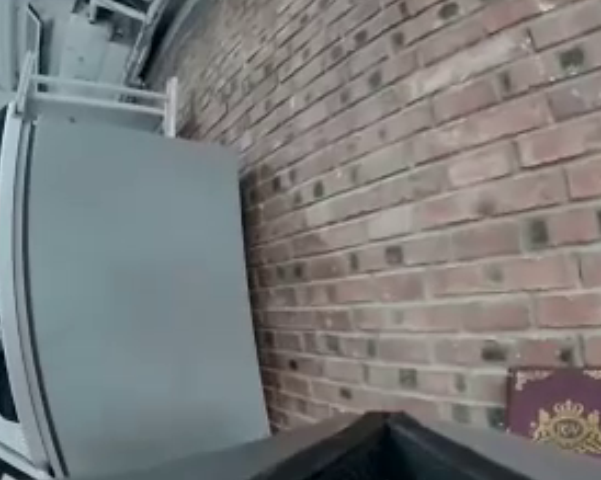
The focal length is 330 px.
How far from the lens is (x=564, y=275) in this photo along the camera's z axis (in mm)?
345

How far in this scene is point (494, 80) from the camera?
1.367ft

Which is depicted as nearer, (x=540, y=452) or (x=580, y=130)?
(x=540, y=452)

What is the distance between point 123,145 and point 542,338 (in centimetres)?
88.5

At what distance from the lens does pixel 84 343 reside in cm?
61.8

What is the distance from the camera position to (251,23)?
1021mm

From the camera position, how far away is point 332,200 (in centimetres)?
70.8

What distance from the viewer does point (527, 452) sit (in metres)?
0.063

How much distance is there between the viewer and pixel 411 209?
547 mm

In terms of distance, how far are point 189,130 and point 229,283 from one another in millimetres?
875

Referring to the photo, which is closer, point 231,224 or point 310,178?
point 310,178

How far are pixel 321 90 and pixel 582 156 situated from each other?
57.1 cm

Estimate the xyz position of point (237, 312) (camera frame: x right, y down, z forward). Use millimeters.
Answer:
(-159, 179, 835)

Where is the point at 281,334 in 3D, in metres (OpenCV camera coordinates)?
(-0.055, 0.250, 0.875)

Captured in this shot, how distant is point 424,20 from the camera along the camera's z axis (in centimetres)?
51.2

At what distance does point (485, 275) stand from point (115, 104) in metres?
1.462

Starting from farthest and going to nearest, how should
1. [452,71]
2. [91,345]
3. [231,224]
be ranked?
[231,224]
[91,345]
[452,71]

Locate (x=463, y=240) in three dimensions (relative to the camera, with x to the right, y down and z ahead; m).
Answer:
(0.251, -0.001, 0.468)

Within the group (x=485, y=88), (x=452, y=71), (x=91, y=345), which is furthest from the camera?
(x=91, y=345)

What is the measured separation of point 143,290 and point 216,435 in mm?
374

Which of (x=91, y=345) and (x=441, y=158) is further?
(x=91, y=345)

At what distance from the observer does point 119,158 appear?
2.349 feet

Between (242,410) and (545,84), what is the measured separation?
3.026 feet
